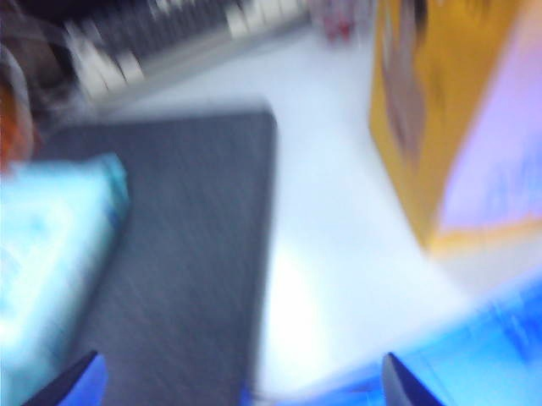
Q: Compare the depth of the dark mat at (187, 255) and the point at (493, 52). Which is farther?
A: The farther one is the dark mat at (187, 255).
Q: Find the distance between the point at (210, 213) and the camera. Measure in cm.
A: I'd estimate 33.0 cm.
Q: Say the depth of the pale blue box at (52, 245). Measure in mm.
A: Looks like 292 mm.
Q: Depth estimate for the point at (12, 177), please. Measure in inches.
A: The point at (12, 177) sits about 14.0 in away.
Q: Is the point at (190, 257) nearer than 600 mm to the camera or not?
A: Yep.
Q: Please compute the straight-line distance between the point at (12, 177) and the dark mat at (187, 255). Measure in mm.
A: Estimated: 189 mm.
